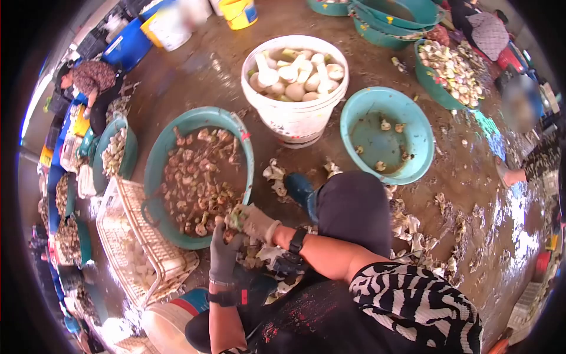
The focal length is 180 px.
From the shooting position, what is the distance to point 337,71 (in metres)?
0.430

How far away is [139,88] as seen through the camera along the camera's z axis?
35.12 inches

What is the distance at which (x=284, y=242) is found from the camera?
368 millimetres

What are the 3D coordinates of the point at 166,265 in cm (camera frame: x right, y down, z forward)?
(-47.0, 30.4, 48.6)

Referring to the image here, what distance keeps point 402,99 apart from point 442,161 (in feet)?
1.270

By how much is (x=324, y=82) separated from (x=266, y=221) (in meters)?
0.383

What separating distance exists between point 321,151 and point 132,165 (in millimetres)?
1119

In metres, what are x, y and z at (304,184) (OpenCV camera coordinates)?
(0.029, 0.010, 0.672)

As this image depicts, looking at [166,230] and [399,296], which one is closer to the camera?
[399,296]

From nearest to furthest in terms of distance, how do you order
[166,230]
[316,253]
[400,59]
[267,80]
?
[316,253] → [267,80] → [166,230] → [400,59]

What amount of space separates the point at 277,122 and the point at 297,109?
12.9 centimetres

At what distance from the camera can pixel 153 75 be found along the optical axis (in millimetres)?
914

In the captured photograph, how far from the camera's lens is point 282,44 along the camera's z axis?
1.556 ft

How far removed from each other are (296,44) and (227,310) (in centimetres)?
77.0

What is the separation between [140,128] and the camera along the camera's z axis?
0.821 meters

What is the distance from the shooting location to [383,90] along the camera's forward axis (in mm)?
647

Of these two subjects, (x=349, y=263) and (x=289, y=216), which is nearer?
(x=349, y=263)

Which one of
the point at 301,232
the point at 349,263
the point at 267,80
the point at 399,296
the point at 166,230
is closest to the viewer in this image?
the point at 399,296

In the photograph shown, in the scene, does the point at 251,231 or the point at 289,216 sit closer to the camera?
the point at 251,231

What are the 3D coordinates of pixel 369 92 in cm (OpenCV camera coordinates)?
(31.0, -37.8, 66.2)

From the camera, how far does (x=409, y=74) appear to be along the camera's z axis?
0.780 m

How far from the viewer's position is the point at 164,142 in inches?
24.91

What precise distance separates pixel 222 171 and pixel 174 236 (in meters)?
0.344
